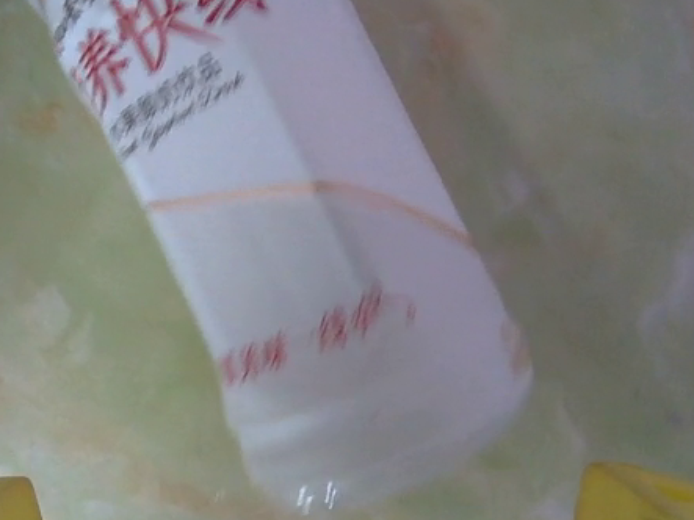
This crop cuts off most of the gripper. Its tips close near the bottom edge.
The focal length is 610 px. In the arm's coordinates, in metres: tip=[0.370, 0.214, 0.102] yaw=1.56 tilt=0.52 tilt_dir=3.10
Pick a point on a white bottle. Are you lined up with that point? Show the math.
White bottle: at (362, 340)
Spot straight below the gripper: (304, 462)
Offset right in the picture ≈ 0.011 m
Offset up in the picture ≈ 0.023 m
Picture right, in the arm's axes = (cos(yaw), sin(yaw)) = (cos(1.56), sin(1.56)) = (0.011, 1.000)
Picture up, in the arm's axes = (-sin(yaw), cos(yaw)) = (-1.000, 0.011)
Move = offset right × picture right + offset up × picture up = 0.011 × (0.011, 1.000) + 0.023 × (-1.000, 0.011) = (-0.023, 0.011) m
Goal = tip + move = (0.370, 0.214) + (-0.023, 0.011) = (0.347, 0.225) m
Length of the move = √((-0.023)² + 0.011²) = 0.025 m
Lined up (within 0.02 m)? 0.025 ≥ 0.02, so no
